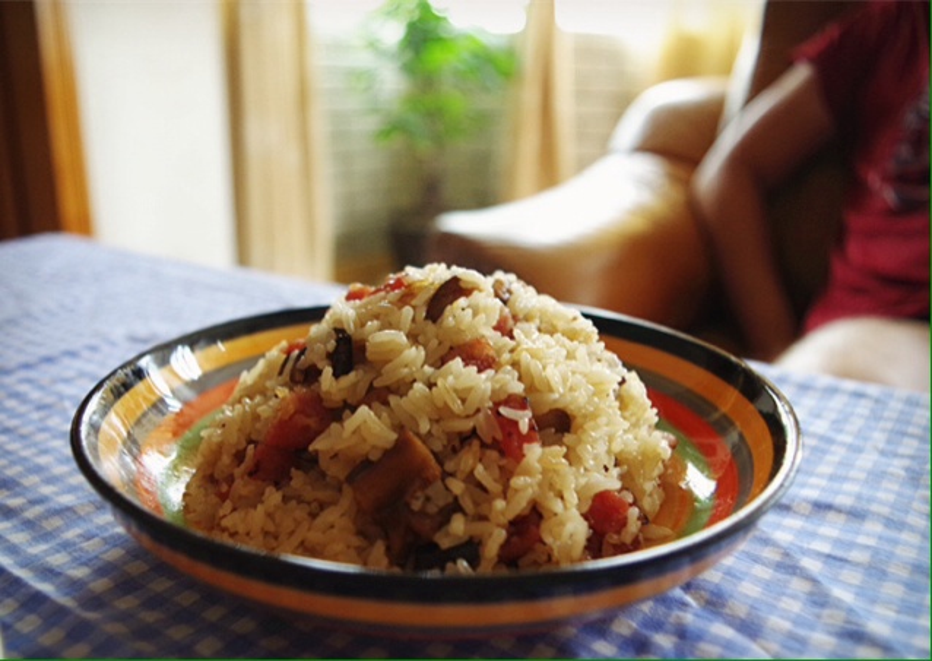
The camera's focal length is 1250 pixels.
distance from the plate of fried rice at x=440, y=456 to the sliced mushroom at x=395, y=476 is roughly 0.017 meters
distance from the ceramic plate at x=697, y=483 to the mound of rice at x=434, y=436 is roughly 0.097 meters
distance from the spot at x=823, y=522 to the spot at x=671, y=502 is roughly 0.060 meters
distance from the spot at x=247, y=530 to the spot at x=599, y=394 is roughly 0.115 meters
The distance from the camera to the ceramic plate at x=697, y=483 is 0.405 meters.
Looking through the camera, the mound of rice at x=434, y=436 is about 0.360 meters away.
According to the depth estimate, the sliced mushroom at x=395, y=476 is 0.349 meters from the camera.
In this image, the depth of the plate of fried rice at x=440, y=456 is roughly 0.359 meters.
